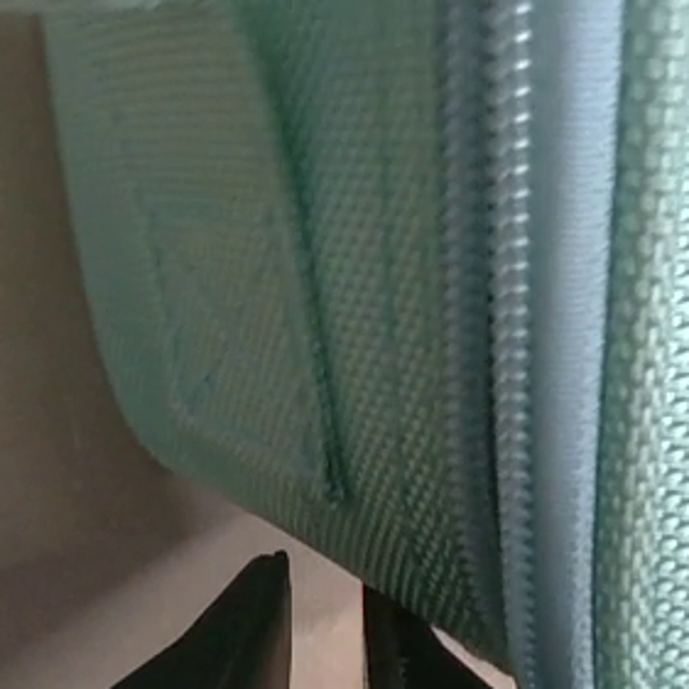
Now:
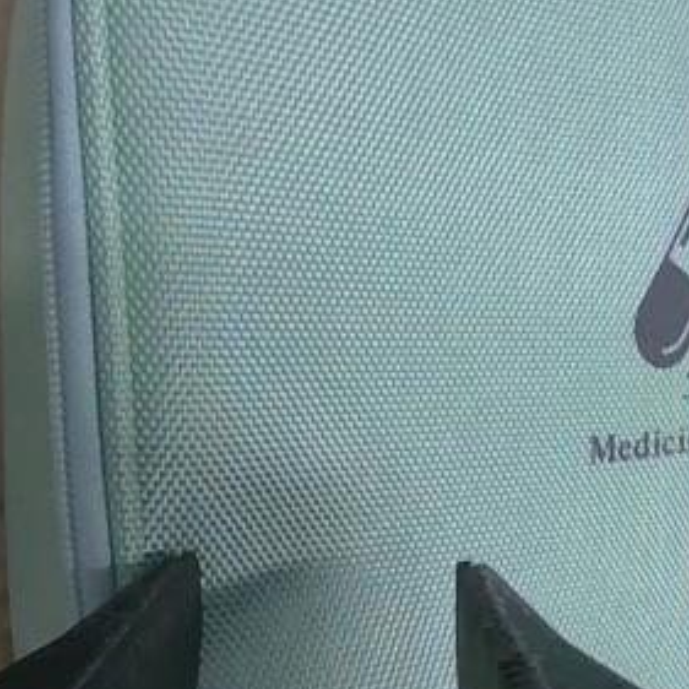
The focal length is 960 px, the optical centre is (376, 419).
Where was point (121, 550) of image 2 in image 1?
moved
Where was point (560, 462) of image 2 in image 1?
out of view
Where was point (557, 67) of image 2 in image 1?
out of view
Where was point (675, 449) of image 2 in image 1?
out of view
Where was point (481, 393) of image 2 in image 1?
out of view
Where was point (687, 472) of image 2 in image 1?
out of view
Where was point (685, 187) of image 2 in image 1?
out of view
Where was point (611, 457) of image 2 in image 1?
out of view
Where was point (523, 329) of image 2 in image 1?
out of view
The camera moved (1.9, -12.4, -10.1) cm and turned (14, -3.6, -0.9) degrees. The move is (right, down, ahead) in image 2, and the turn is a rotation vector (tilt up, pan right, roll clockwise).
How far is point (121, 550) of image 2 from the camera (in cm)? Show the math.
In image 1: it moved, so can't triangulate
Depth by eye ≈ 14.1 cm
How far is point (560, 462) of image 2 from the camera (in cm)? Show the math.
In image 1: out of view, so can't triangulate
Depth by eye ≈ 19.7 cm
